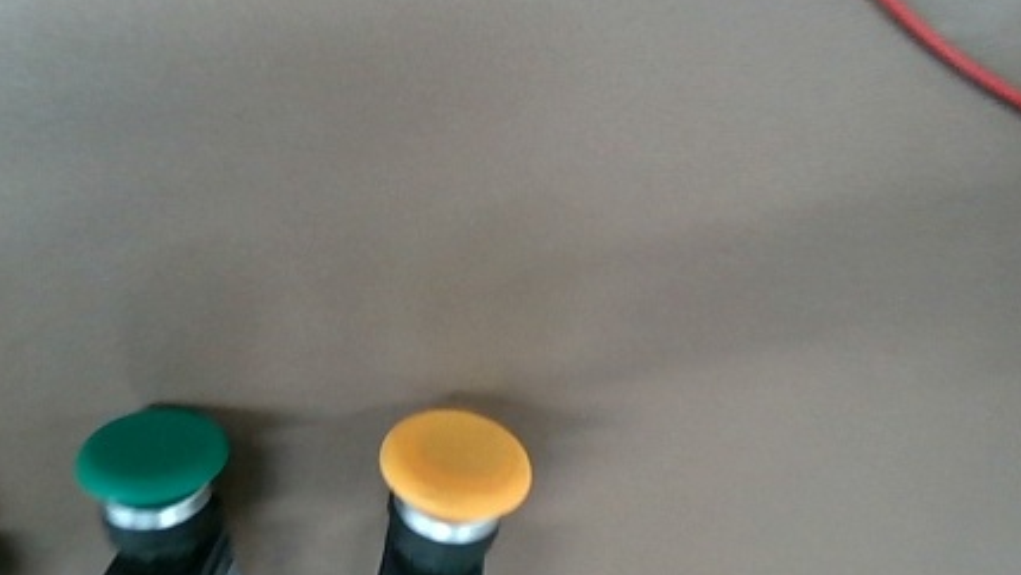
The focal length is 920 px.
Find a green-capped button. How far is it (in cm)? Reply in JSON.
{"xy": [157, 455], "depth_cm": 24.1}
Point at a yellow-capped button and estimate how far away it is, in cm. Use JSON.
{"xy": [454, 464], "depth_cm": 23.0}
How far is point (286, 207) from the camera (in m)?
0.233
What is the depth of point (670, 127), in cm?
22.0
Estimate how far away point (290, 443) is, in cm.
26.3
